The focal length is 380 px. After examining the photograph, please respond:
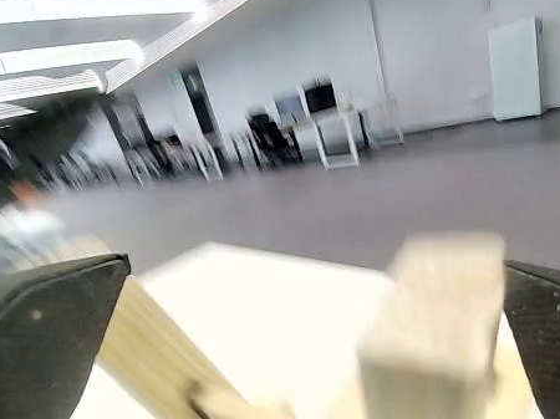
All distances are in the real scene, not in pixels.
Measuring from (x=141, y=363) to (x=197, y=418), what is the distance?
4.5 centimetres

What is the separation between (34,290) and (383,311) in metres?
0.07

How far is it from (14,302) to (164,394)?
0.493 feet

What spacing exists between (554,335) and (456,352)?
0.02 meters

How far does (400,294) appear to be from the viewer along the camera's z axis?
9.6 centimetres

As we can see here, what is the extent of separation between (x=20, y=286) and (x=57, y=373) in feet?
0.06

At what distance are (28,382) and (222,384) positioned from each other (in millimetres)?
161

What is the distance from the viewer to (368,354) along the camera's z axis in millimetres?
87

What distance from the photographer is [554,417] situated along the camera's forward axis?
6.7 cm

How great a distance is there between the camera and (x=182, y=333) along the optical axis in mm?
206

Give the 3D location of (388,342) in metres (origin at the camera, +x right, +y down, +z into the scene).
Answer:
(0.026, 0.032, 0.085)

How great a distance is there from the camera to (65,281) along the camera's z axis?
0.08 meters

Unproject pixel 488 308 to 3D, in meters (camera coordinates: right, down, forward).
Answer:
(0.050, 0.024, 0.086)

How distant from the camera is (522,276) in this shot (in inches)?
3.09

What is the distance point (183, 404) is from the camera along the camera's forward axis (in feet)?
0.64

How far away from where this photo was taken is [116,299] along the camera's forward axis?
96 millimetres

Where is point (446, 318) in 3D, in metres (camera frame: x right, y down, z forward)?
(0.040, 0.026, 0.086)

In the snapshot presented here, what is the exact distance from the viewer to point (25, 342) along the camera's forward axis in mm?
65
